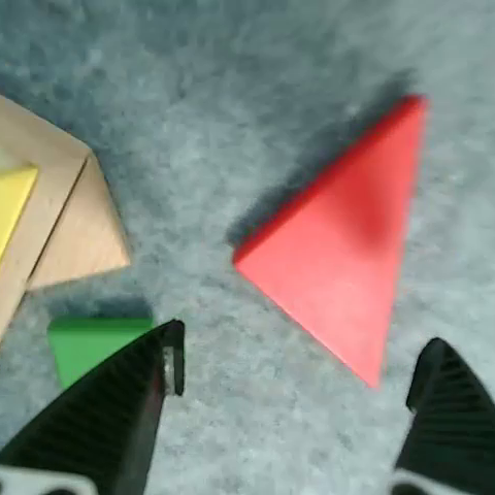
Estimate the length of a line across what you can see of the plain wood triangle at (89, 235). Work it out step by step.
Actual span ≈ 2.2 cm
Opposite edges: (59, 221), (127, 253)
Span in the image = √((127 - 59)² + (253 - 221)²) = 75 px
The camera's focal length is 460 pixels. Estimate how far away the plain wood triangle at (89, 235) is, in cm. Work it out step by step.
Distance = focal length · actual span / span in the image = 460 · 2.2 / 75 = 13.5 cm
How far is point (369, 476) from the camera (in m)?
0.19
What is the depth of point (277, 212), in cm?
13.8
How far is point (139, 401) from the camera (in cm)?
9.5
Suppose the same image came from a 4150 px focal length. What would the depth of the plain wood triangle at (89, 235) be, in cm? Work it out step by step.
Distance = focal length · actual span / span in the image = 4150 · 2.2 / 75 = 121.7 cm
